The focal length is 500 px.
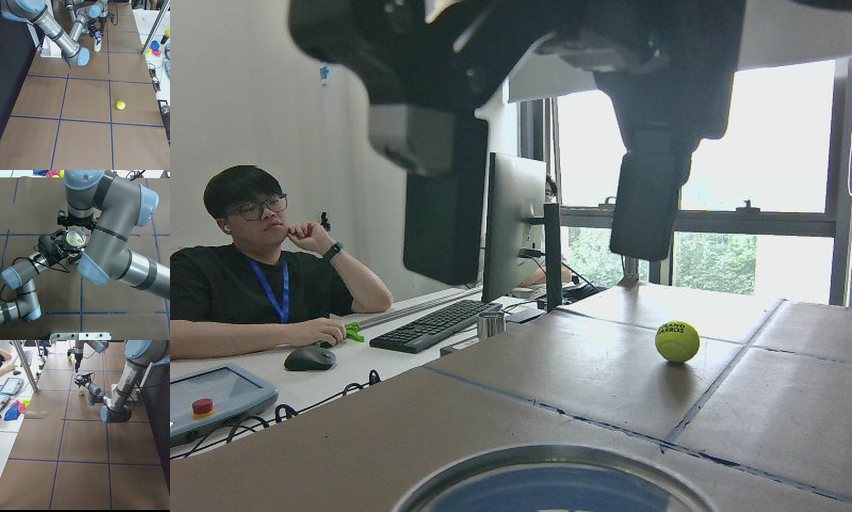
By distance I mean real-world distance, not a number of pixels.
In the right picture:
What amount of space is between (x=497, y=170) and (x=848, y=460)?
2.499 ft

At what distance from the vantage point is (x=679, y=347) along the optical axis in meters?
0.759

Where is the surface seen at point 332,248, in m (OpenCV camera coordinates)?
(-0.520, -0.032, 1.441)

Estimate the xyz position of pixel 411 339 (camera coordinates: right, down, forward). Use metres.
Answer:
(-0.239, 0.193, 1.184)

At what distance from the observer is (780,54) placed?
2.137m

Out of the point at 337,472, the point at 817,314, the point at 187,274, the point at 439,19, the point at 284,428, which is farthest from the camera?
the point at 187,274

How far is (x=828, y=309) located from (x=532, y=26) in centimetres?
116.9

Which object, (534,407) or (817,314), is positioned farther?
(817,314)

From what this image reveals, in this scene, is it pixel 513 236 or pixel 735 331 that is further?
pixel 513 236

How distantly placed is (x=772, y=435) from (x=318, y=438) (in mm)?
516

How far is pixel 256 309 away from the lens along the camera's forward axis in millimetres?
1295

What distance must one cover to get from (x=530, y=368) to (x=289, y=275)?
92.5cm

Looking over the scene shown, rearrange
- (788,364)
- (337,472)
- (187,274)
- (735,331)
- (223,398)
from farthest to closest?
1. (187,274)
2. (735,331)
3. (223,398)
4. (788,364)
5. (337,472)

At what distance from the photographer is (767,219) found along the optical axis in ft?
8.134

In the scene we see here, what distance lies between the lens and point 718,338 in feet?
2.960

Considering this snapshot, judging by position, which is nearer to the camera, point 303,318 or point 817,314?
point 817,314

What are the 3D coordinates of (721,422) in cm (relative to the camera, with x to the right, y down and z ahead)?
(24.9, 19.5, 58.9)

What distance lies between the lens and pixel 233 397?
0.857 metres

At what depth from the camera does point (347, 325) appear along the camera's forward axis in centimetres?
132.5

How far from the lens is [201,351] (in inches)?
44.31

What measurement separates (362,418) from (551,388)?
0.841 feet

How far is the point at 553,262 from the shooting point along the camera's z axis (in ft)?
4.111

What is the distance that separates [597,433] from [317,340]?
842mm
